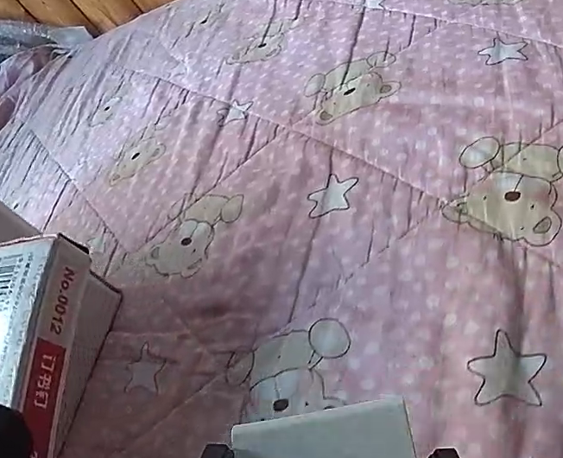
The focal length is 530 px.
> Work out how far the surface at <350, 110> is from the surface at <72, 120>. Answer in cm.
35 cm
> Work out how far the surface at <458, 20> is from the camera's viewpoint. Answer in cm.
30 cm
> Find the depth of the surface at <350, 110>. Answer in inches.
12 in
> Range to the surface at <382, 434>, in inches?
4 in
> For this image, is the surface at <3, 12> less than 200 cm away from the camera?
yep
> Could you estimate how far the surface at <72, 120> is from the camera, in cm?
52 cm
